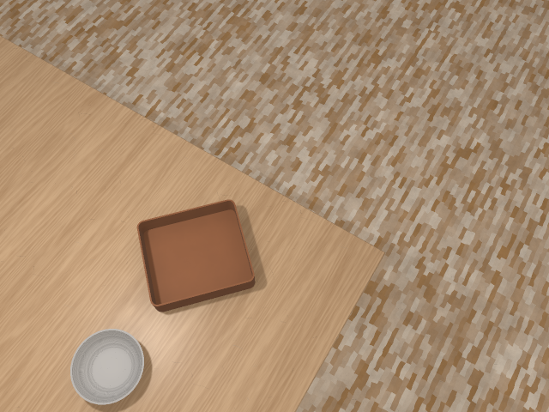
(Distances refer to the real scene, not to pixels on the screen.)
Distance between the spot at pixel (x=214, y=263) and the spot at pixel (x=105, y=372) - 0.26 m
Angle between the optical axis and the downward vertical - 25°
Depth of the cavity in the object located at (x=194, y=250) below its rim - 0.04 m
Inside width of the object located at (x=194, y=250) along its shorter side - 0.16 m
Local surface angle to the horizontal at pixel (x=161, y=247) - 0°
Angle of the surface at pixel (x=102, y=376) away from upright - 90°
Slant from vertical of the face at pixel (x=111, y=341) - 48°
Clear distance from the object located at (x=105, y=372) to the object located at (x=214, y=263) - 0.06 m
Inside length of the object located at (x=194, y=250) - 0.18 m
